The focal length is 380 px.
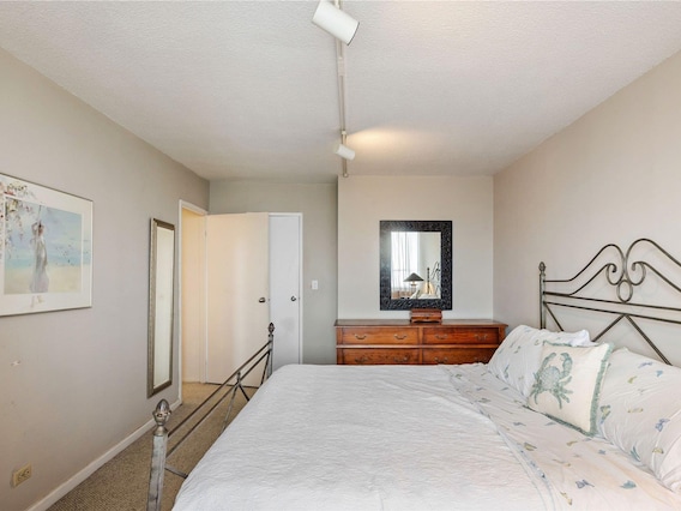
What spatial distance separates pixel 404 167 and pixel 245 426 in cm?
289

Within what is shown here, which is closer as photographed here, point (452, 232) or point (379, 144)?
point (379, 144)

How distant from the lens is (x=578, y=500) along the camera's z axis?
1180mm

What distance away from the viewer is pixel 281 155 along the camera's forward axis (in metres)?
3.53

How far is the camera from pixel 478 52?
180cm

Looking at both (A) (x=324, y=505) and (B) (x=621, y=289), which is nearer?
(A) (x=324, y=505)

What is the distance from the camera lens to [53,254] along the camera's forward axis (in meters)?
2.26

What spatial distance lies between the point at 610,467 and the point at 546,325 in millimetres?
1781

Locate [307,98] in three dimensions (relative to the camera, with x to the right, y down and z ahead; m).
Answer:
(-0.20, -0.97, 2.35)

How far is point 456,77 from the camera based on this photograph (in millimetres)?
2047

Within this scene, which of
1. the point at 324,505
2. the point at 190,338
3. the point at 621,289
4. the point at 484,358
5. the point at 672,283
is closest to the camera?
the point at 324,505

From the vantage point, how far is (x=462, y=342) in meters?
3.74

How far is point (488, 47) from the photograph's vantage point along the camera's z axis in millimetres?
1761

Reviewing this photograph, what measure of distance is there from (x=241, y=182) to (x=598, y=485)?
437 cm

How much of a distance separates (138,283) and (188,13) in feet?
7.40

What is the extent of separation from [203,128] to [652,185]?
9.49 feet

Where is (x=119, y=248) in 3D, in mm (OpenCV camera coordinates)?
(-1662, -50, 2903)

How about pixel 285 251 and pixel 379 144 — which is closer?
pixel 379 144

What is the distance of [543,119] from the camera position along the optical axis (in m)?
2.57

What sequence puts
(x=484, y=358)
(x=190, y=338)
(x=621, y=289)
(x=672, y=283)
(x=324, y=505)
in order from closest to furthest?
1. (x=324, y=505)
2. (x=672, y=283)
3. (x=621, y=289)
4. (x=484, y=358)
5. (x=190, y=338)

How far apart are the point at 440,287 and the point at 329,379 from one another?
6.99 ft

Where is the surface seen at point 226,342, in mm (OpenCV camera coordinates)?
(-1347, 1026, 4501)

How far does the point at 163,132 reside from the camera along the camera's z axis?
9.81ft
